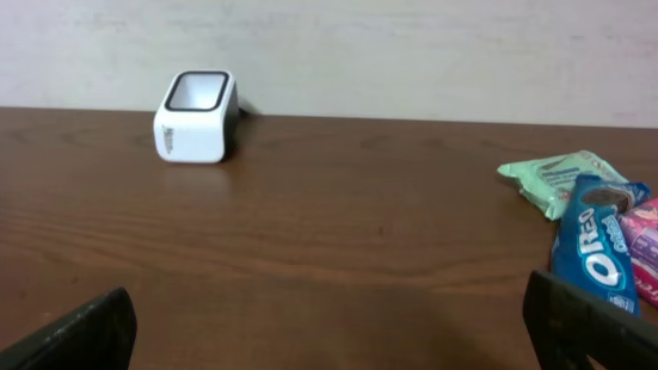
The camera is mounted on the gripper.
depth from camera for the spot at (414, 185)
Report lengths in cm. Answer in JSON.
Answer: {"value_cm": 44.8}
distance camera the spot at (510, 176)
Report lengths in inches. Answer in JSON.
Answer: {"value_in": 16.8}
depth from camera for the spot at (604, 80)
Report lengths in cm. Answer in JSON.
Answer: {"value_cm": 54.4}
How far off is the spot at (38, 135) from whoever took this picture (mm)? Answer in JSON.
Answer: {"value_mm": 559}
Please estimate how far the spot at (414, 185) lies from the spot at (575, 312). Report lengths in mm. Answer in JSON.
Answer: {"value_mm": 374}
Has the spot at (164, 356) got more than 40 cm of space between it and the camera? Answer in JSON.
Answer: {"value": false}
